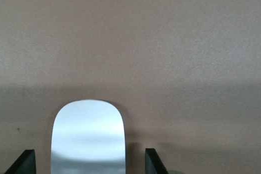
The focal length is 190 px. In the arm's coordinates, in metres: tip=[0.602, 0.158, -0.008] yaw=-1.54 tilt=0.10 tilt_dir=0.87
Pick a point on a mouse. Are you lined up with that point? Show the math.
Mouse: pixel (88, 148)
Spot straight below the gripper: (90, 153)
Gap right in the image ≈ 0.000 m
Gap up in the image ≈ 0.009 m
Image right, in the arm's axes = (cos(yaw), sin(yaw)) = (cos(-1.54), sin(-1.54)) = (0.031, -1.000)
Image up, in the arm's axes = (-sin(yaw), cos(yaw)) = (1.000, 0.031)
Move = gap right × image right + gap up × image up = 0.000 × (0.031, -1.000) + 0.009 × (1.000, 0.031) = (0.009, 0.000) m
Goal = tip + move = (0.602, 0.158) + (0.009, 0.000) = (0.611, 0.158) m
Distance to move = √(0.009² + 0.000²) = 0.009 m
Lined up (within 0.02 m)? 0.009 < 0.02, so yes
